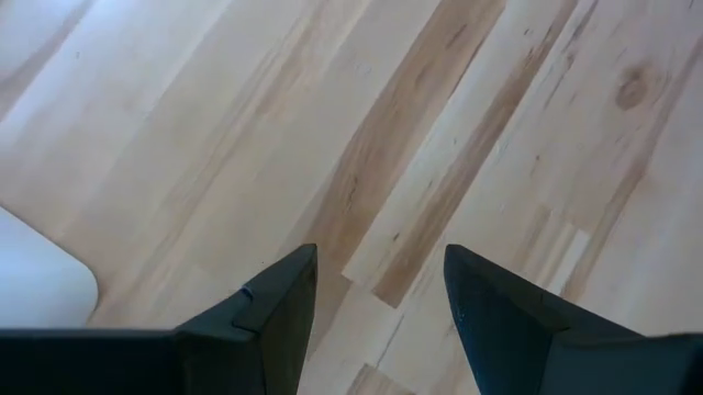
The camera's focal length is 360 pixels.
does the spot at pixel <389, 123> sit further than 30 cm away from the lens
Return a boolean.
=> False
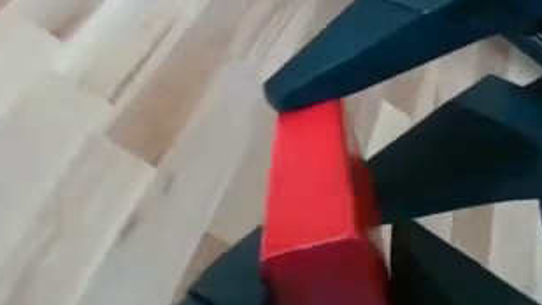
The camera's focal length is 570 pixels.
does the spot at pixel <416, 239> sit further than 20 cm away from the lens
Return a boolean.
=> False
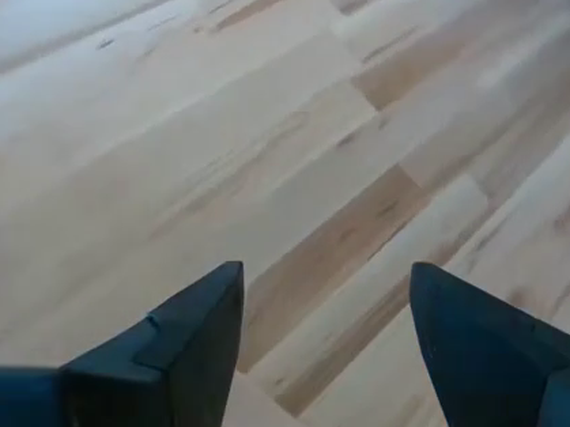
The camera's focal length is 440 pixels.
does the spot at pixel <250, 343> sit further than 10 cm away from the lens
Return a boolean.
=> True
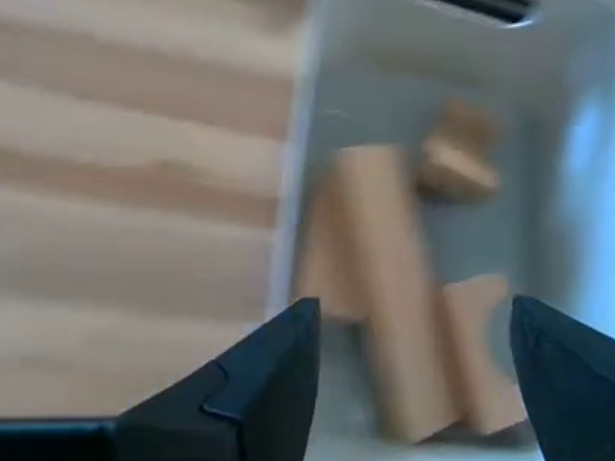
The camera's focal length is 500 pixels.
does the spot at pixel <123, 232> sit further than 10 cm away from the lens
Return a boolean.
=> True
